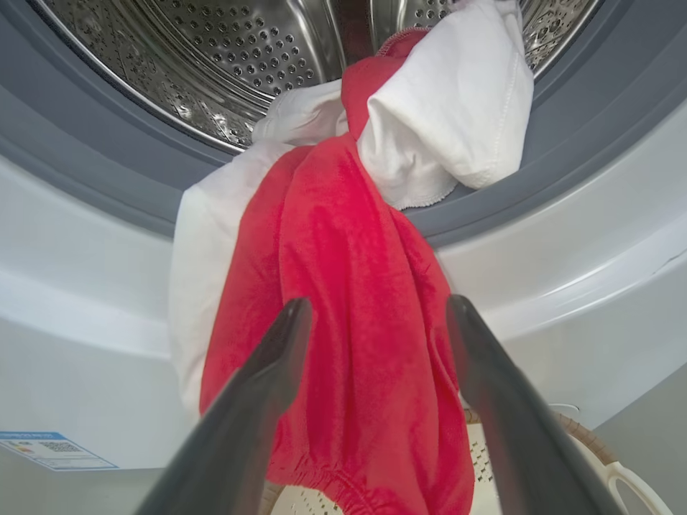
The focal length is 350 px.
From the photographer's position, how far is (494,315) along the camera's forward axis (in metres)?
0.23

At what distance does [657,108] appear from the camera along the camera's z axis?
12.6 cm

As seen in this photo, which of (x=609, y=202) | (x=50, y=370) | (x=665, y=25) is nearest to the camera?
(x=665, y=25)

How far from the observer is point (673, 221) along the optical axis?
0.16 meters

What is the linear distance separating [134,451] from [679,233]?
486 mm

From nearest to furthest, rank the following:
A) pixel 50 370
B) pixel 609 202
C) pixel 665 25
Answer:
pixel 665 25
pixel 609 202
pixel 50 370

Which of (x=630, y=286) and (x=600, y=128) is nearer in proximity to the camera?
(x=600, y=128)

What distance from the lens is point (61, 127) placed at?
0.565 ft

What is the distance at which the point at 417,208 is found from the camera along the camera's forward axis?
0.17m

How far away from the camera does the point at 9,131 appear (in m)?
0.15

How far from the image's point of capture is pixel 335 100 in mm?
210

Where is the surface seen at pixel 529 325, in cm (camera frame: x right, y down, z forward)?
(11.8, 4.3, 21.5)

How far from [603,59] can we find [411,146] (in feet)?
0.29

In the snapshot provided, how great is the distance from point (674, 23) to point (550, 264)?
0.407 ft

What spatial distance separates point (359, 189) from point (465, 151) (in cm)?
4.8

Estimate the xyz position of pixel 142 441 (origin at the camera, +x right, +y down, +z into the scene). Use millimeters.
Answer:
(-191, 176, 349)

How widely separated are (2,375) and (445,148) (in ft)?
1.02

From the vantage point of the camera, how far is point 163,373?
242 millimetres

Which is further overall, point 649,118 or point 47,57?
point 47,57

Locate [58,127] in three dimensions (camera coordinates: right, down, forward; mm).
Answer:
(-135, -62, 171)

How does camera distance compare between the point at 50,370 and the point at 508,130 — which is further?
the point at 50,370

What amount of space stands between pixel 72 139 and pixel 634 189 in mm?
272

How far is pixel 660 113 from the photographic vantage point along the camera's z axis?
0.13m
